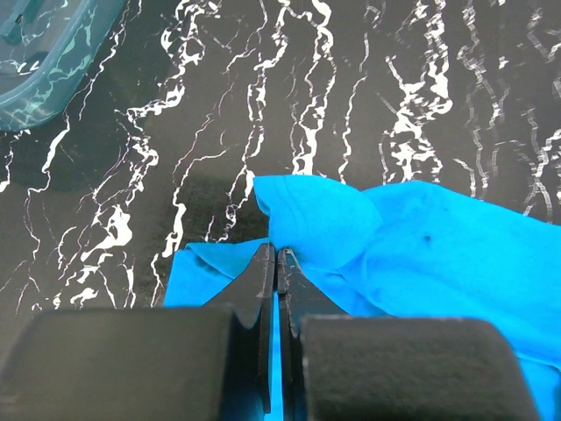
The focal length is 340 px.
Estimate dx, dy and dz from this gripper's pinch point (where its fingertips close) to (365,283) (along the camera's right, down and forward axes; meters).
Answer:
(0.077, 0.043, 0.155)

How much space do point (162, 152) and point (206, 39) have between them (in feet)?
0.470

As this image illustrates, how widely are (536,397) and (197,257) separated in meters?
0.288

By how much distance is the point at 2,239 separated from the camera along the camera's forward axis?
31.0cm

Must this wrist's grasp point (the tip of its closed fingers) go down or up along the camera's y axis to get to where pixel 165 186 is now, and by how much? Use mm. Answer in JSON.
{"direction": "up", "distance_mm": 46}

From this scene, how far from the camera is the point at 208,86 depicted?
1.191ft

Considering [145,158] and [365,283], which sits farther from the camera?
[145,158]

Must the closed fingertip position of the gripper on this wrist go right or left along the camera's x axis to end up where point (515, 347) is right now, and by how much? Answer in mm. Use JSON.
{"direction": "right", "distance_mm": 24}

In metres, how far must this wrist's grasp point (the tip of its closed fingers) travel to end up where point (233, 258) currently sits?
0.152

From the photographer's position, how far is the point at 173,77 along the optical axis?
36.4cm

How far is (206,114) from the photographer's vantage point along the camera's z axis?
1.160 feet

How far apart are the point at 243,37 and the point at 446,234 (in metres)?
0.302

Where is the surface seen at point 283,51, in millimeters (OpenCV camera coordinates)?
(2, -181, 380)

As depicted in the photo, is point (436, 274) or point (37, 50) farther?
point (37, 50)

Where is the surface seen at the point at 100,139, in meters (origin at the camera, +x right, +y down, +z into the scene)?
(-0.182, -0.074, 0.341)

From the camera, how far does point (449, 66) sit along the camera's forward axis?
0.383 m

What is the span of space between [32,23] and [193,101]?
0.207 meters

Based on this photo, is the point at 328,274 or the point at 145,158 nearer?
the point at 328,274

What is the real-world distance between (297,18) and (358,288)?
0.309 meters

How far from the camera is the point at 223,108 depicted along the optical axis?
14.03 inches

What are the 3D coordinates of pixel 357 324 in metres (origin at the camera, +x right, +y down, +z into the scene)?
(0.007, 0.011, 0.033)

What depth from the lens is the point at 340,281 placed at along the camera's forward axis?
0.308 metres

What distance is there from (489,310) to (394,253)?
99 mm

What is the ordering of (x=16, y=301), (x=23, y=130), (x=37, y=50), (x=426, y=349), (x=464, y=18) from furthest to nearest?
(x=464, y=18)
(x=37, y=50)
(x=23, y=130)
(x=16, y=301)
(x=426, y=349)

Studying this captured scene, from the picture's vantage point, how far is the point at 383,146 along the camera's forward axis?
1.152 ft

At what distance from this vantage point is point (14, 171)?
328 mm

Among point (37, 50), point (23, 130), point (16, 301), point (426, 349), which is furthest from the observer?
point (37, 50)
